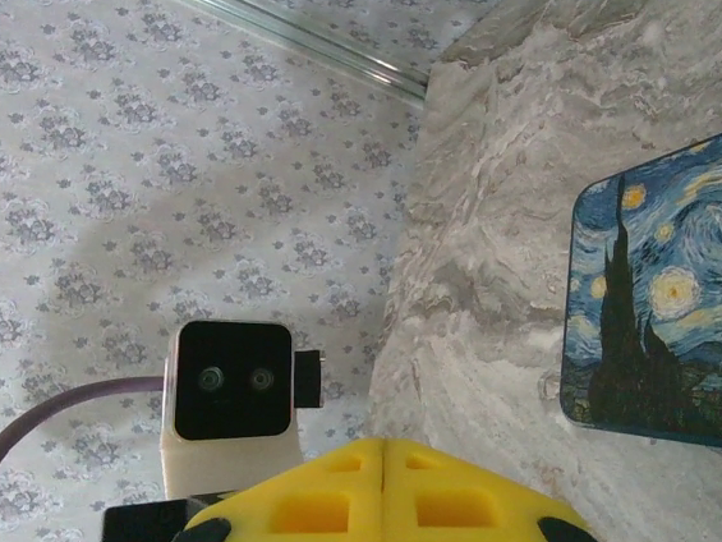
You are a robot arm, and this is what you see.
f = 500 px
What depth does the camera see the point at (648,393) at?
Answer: 20.7 cm
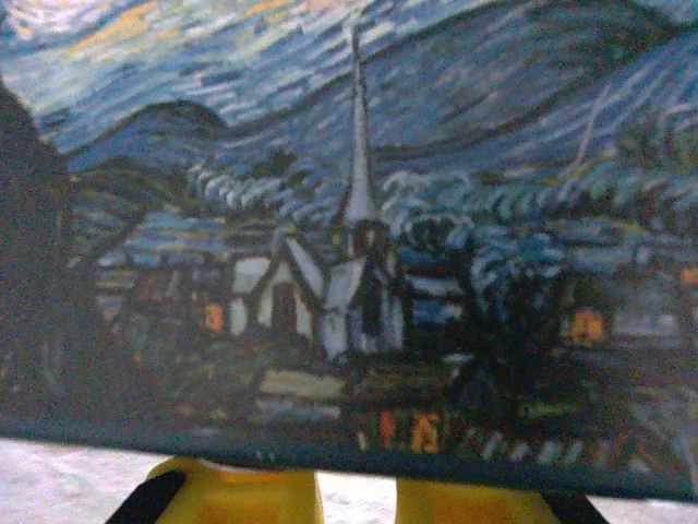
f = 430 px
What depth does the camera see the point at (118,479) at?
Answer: 14.7 cm
